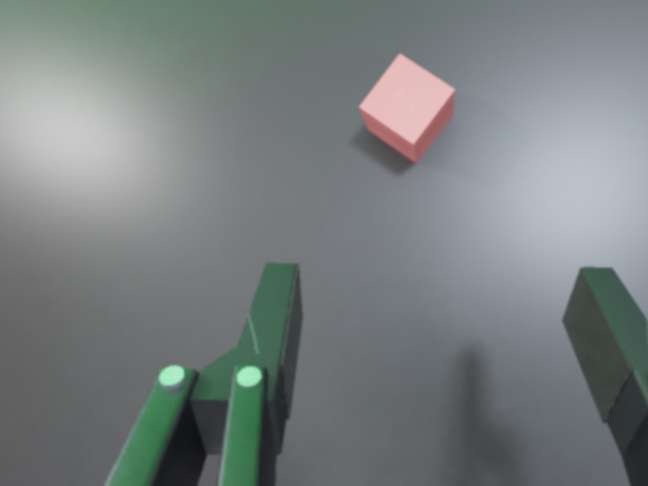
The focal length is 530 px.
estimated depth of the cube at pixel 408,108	22 centimeters.
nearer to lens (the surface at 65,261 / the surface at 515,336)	The surface at 515,336.
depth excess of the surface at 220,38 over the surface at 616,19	4 centimeters.
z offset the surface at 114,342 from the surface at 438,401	4 centimeters.
